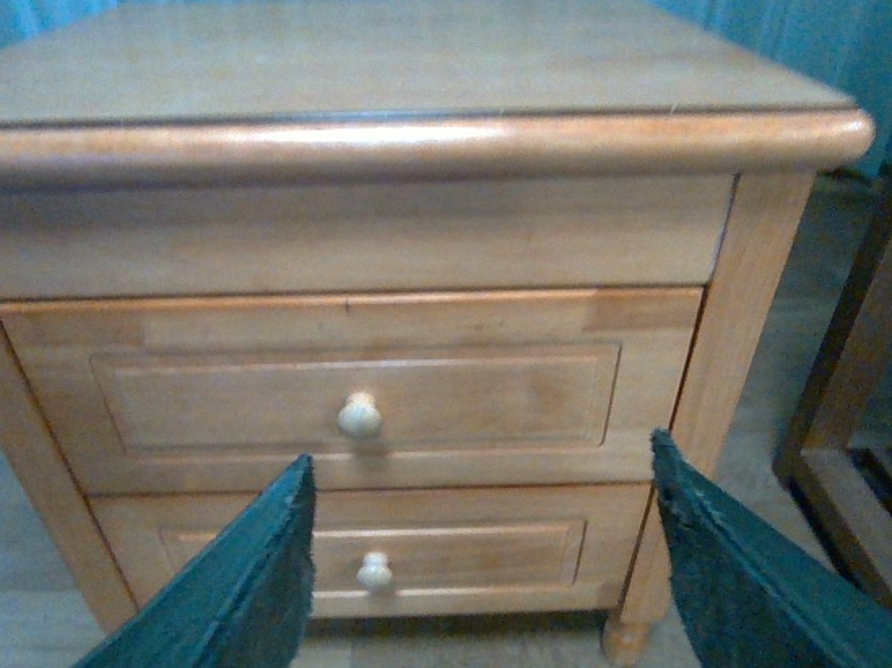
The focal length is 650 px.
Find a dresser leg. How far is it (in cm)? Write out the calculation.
Pixel: (626, 639)
Edge pixels: (603, 636), (646, 649)
Apparent size = √((646 - 603)² + (649 - 636)²) = 45 px
Physical size ≈ 3.9 cm
Depth = focal length · physical size / apparent size = 650 · 3.9 / 45 = 56.3 cm
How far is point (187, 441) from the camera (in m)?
0.389
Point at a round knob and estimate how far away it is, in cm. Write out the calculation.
Pixel: (359, 420)
Edge pixels: (359, 394), (359, 438)
Apparent size = 438 - 394 = 44 px
Physical size ≈ 2.5 cm
Depth = focal length · physical size / apparent size = 650 · 2.5 / 44 = 36.9 cm
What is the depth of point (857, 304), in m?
0.620
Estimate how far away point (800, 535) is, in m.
0.696
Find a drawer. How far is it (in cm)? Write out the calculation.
Pixel: (504, 387)
Edge pixels: (38, 398), (678, 384)
Apparent size = √((678 - 38)² + (398 - 384)²) = 640 px
Physical size ≈ 36.7 cm
Depth = focal length · physical size / apparent size = 650 · 36.7 / 640 = 37.3 cm
